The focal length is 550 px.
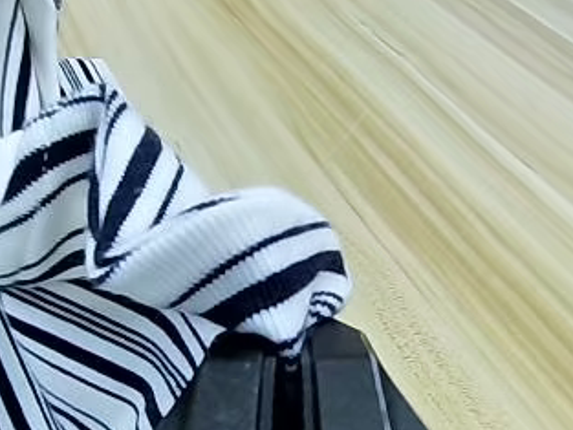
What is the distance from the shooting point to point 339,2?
0.508 m

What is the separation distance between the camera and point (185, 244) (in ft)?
0.253

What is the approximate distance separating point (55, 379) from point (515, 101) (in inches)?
15.35

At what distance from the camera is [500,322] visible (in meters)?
0.236

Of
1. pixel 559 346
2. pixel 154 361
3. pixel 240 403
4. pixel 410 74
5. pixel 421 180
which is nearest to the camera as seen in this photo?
pixel 240 403

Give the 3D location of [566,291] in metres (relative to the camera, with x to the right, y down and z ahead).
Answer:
(0.136, 0.037, 0.265)

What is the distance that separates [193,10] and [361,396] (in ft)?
1.292

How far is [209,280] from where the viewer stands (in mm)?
78

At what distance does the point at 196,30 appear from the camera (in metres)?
0.395

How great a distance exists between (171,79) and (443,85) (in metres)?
0.204

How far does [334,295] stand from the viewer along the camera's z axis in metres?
0.081

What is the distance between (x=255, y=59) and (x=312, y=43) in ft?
0.206

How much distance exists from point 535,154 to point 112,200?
0.344m

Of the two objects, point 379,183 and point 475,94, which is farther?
point 475,94

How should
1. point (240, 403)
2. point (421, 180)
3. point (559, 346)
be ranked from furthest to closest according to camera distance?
point (421, 180)
point (559, 346)
point (240, 403)

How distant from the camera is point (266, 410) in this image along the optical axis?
0.220ft

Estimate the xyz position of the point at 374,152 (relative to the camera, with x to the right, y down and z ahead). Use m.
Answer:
(0.051, -0.035, 0.327)

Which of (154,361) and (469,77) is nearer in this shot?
(154,361)

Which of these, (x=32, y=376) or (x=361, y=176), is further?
(x=361, y=176)

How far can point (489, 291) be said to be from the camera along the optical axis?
0.827 feet

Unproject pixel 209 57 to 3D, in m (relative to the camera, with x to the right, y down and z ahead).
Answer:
(-0.048, -0.097, 0.369)

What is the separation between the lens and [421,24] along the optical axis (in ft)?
1.691
